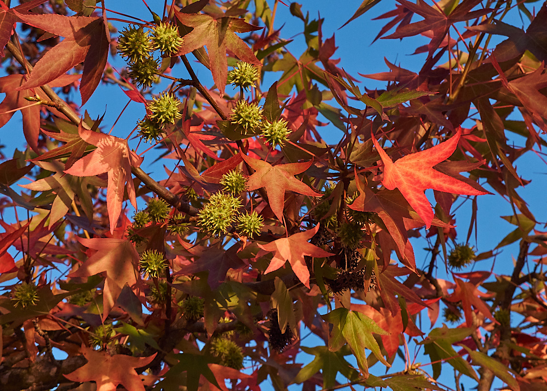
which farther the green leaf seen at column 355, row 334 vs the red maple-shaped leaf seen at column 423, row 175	The green leaf
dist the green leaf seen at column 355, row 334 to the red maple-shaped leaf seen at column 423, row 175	180 millimetres
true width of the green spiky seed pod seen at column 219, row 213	35 millimetres
